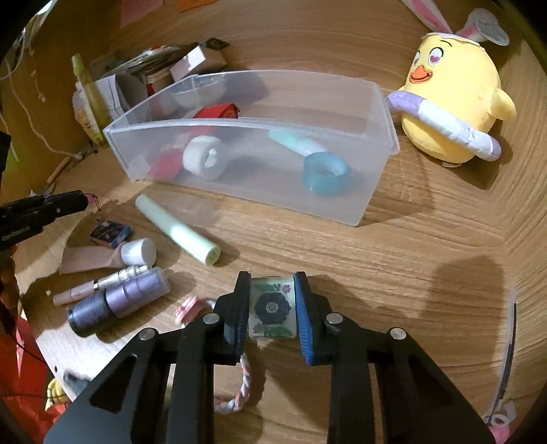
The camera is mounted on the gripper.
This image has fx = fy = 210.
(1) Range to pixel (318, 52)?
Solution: About 24.5 cm.
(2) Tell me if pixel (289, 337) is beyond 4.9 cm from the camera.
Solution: Yes
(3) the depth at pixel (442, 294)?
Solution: The depth is 10.9 cm.
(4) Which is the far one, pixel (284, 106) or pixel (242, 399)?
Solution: Pixel (284, 106), I'd say.
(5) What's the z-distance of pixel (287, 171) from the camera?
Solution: Looks like 13.4 cm.
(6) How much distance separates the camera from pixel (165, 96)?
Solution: It's roughly 21.0 cm from the lens.
